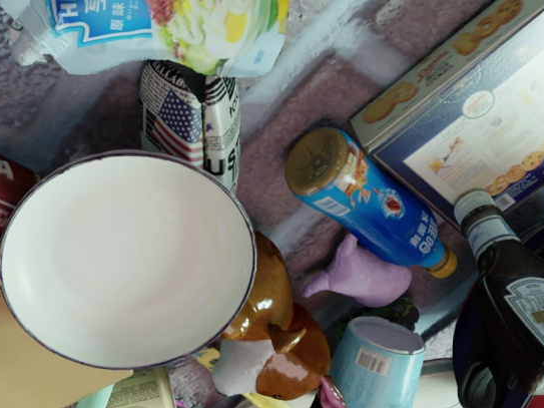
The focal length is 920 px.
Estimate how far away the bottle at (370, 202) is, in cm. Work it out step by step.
Endpoints: (297, 140), (446, 276)
Physical size ~ 17.9 cm
Apparent size = sqrt((446 - 297)**2 + (276 - 140)**2) = 202 px
Distance from the camera = focal length * physical size / apparent size = 920 * 17.9 / 202 = 81.5 cm
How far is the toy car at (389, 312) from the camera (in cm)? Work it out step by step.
Endpoints: (327, 335), (419, 314)
Physical size ~ 9.9 cm
Apparent size = sqrt((419 - 327)**2 + (335 - 314)**2) = 94 px
Distance from the camera = focal length * physical size / apparent size = 920 * 9.9 / 94 = 96.9 cm
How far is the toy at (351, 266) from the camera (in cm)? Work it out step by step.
Endpoints: (335, 251), (405, 293)
Physical size ~ 7.9 cm
Apparent size = sqrt((405 - 335)**2 + (293 - 251)**2) = 82 px
Distance from the camera = focal length * physical size / apparent size = 920 * 7.9 / 82 = 88.6 cm
